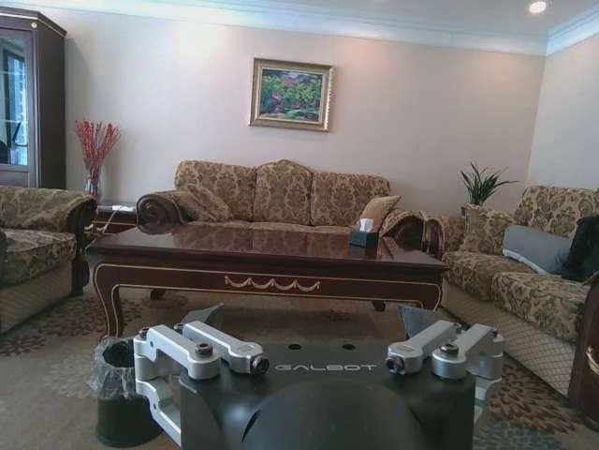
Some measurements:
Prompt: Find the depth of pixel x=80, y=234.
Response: 7.5 ft

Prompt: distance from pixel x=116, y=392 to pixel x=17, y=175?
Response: 9.7 ft

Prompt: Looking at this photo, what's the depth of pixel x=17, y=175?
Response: 10.4 ft

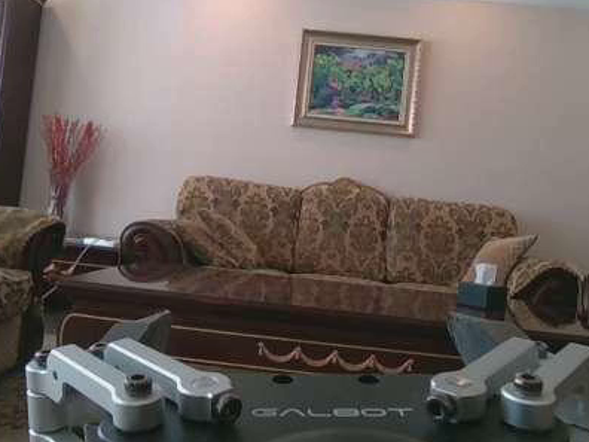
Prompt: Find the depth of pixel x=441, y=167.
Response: 12.2 ft

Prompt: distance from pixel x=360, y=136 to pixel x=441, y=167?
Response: 1.8 ft

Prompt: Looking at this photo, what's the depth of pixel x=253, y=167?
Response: 12.4 ft

